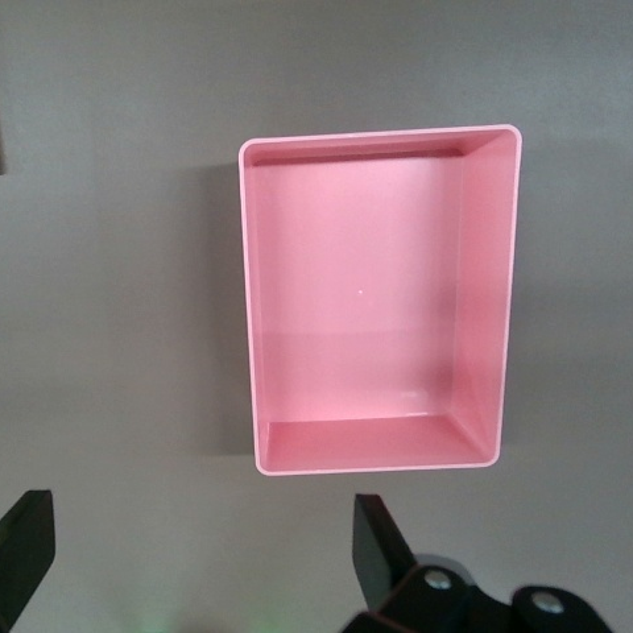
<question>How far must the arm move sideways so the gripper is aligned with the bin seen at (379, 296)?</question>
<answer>Estimate: 164mm right.</answer>
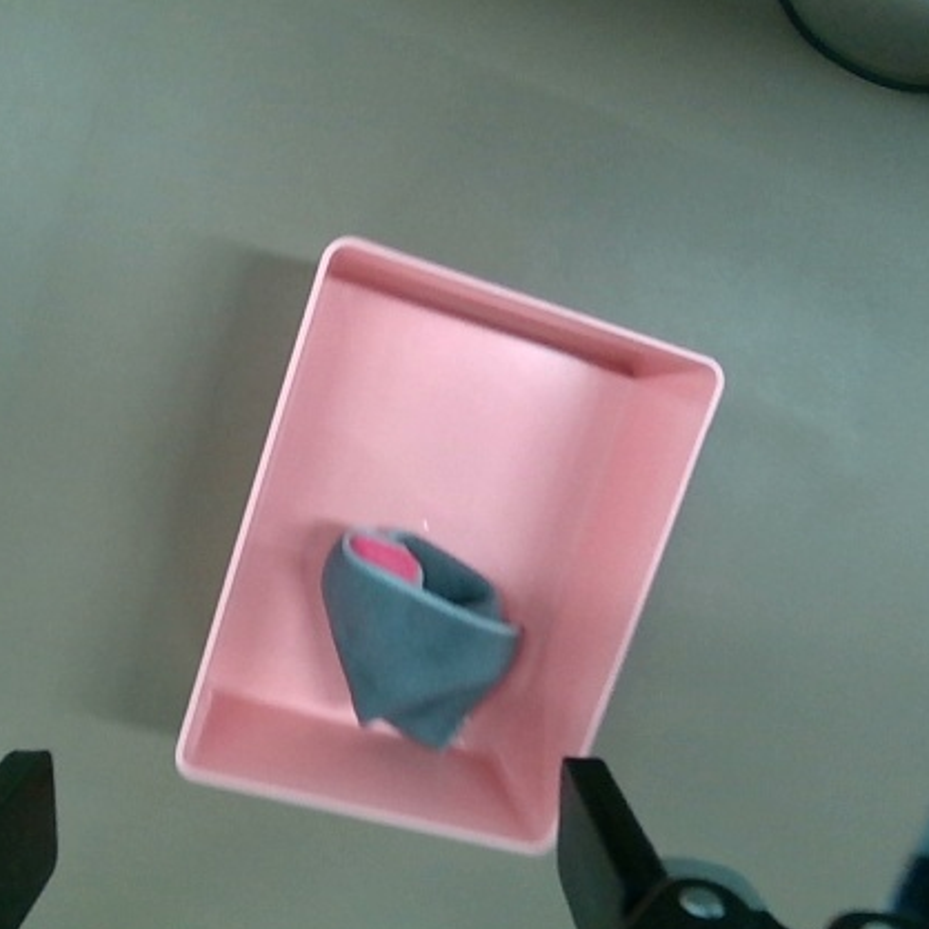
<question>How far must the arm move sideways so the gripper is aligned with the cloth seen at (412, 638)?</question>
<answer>Estimate: 40mm right.</answer>
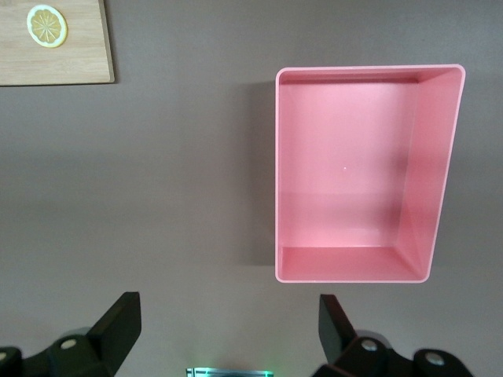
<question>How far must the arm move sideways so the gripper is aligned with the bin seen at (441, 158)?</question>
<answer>Estimate: 280mm right.</answer>
